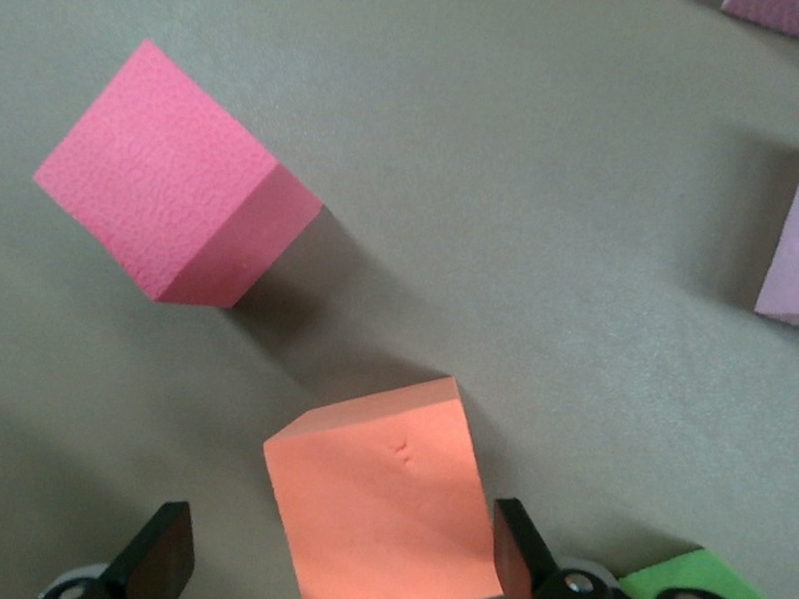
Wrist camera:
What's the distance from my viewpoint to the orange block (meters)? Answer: roughly 0.153 m
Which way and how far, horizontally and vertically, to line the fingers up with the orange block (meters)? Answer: right by 0.010 m, then up by 0.012 m
